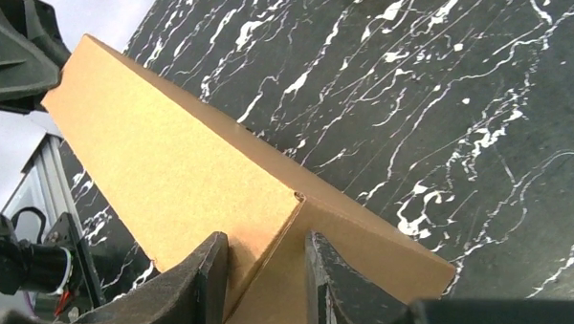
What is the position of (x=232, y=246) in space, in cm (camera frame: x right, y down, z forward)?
(-2.0, 3.1, 15.1)

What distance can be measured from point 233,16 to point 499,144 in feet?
1.205

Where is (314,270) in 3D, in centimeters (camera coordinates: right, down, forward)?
(0.7, 2.9, 10.9)

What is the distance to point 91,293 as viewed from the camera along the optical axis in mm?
512

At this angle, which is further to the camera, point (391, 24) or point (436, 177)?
point (391, 24)

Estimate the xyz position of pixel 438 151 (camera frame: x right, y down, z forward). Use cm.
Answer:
(11.3, -0.7, 30.9)

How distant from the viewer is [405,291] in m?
0.227

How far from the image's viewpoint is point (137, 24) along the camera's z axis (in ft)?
2.389

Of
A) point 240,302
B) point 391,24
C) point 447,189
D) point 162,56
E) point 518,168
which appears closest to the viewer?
point 240,302

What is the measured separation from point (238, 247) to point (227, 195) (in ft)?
0.075

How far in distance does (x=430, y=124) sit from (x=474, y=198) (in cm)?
6.8

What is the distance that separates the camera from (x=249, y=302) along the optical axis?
0.145 meters

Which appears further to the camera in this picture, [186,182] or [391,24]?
[391,24]

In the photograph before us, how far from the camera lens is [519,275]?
0.249 meters

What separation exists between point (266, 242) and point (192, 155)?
0.061 metres

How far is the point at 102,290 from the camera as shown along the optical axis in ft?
1.654

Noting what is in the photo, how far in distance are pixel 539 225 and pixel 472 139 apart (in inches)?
2.95

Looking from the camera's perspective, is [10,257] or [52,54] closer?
[52,54]

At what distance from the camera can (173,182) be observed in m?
0.184

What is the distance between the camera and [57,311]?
0.539 meters

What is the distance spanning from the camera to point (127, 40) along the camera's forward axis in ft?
2.417

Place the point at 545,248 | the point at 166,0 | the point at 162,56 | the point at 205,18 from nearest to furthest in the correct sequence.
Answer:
the point at 545,248 → the point at 205,18 → the point at 162,56 → the point at 166,0

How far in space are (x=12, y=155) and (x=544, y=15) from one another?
32.24 inches
